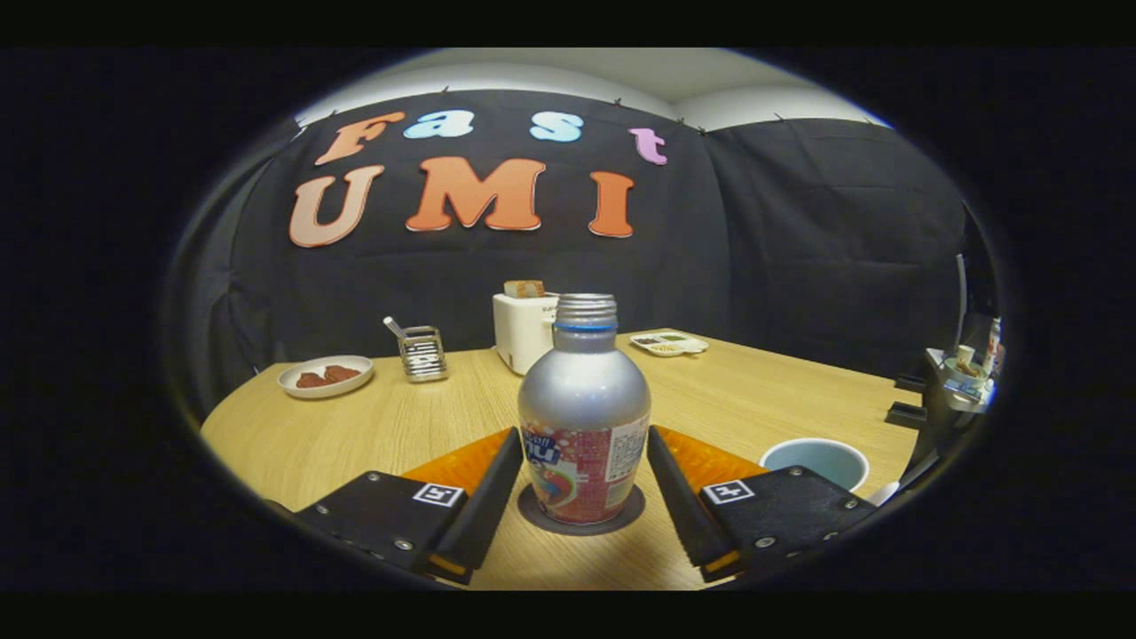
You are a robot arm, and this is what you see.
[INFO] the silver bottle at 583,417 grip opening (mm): 60
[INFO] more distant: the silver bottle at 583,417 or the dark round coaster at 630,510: dark round coaster
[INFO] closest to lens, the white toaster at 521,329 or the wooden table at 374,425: wooden table
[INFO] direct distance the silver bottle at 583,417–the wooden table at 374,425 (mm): 286
